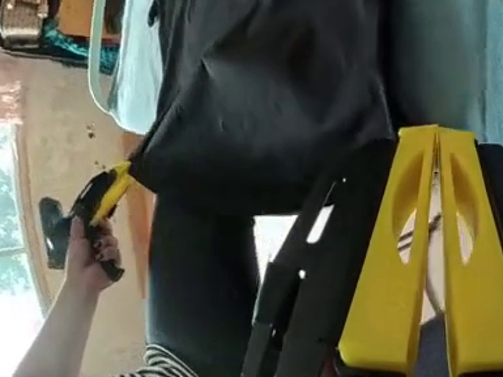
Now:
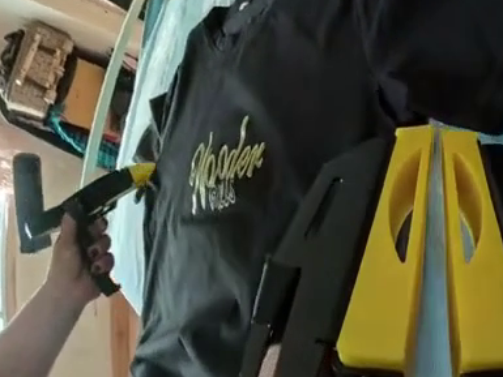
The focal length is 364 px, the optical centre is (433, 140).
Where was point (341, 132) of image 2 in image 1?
out of view
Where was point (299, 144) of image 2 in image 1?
out of view
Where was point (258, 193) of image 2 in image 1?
out of view
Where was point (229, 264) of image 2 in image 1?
out of view
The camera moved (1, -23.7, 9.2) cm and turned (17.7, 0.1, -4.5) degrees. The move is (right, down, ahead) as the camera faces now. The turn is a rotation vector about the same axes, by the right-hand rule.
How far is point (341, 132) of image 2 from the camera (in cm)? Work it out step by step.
In image 1: out of view, so can't triangulate
Depth ≈ 32.0 cm
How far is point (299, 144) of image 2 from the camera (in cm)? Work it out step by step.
In image 1: out of view, so can't triangulate
Depth ≈ 35.1 cm
